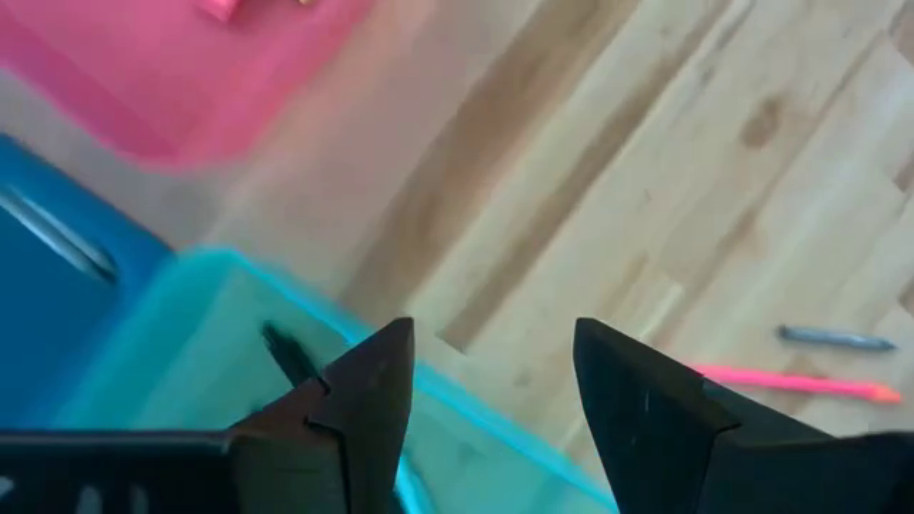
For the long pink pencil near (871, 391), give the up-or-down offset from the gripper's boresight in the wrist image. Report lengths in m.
0.134 m down in the tool frame.

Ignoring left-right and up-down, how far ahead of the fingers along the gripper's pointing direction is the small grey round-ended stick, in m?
I'd say 0.171 m.

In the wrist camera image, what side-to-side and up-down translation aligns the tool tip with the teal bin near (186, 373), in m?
Shift 0.154 m to the left and 0.083 m down.

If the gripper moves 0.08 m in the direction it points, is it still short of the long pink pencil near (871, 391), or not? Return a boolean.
true

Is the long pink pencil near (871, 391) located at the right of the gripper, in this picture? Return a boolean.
true

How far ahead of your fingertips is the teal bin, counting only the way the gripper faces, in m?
Something like 0.110 m.

